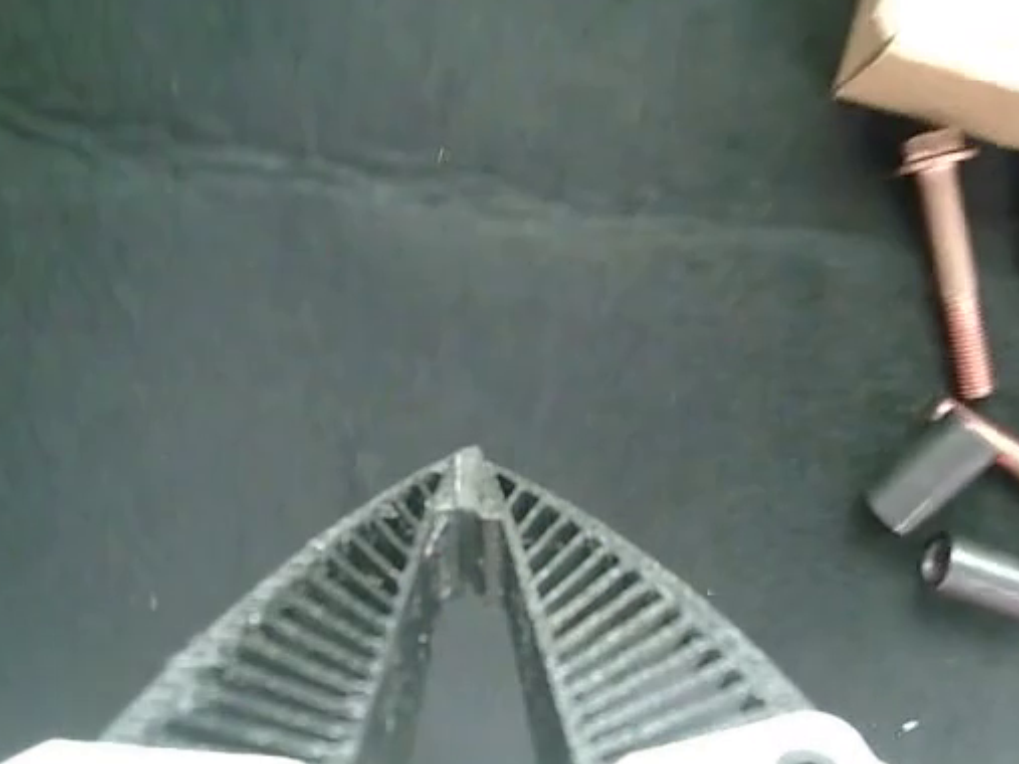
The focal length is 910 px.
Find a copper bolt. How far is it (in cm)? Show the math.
Pixel: (933, 153)
Opposite edges: (936, 132), (956, 392)
Size in pixels = sqrt((956 - 936)**2 + (392 - 132)**2) = 261 px
Real size ~ 6.9 cm
Depth = focal length * real size / size in pixels = 910 * 6.9 / 261 = 24.1 cm
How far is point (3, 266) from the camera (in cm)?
24.0
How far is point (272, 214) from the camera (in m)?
0.241
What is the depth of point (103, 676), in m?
0.239
